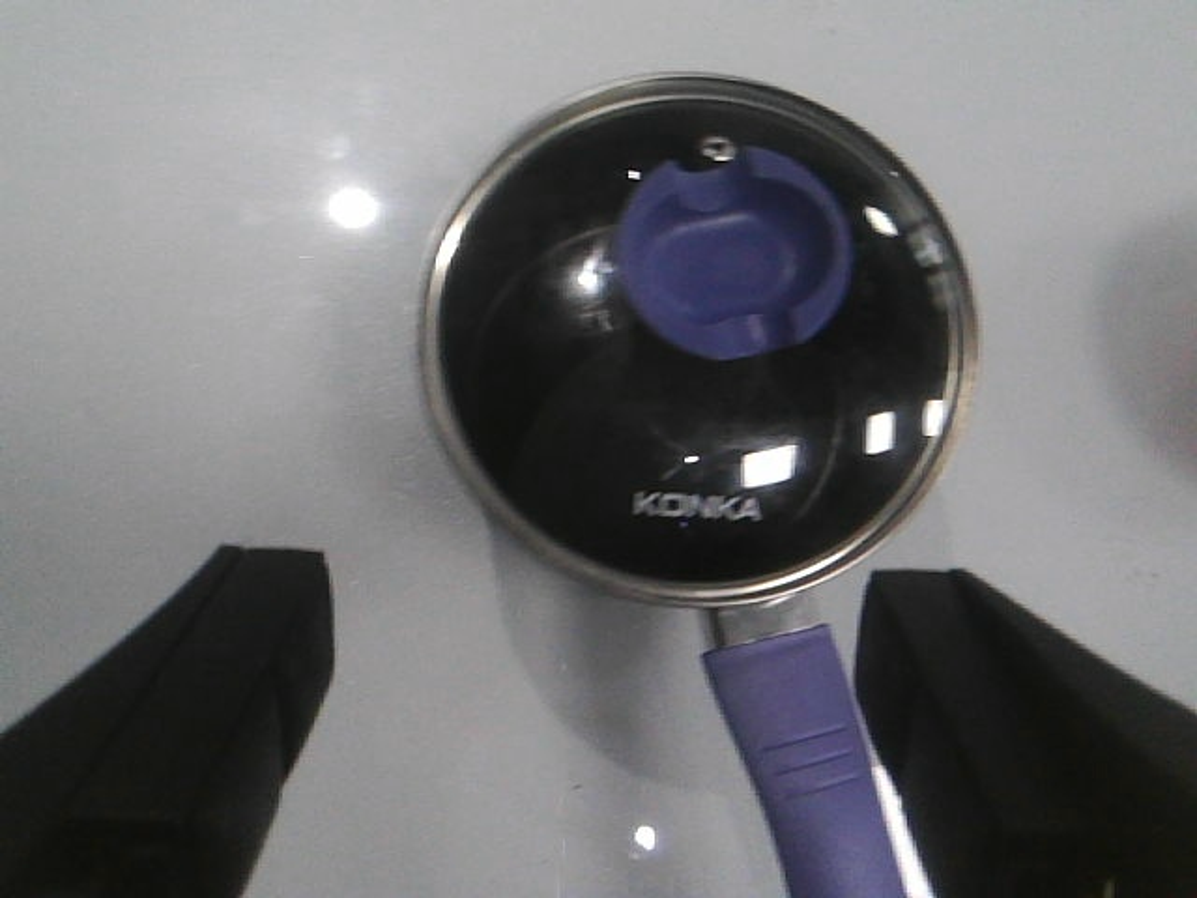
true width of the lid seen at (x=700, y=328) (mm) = 166
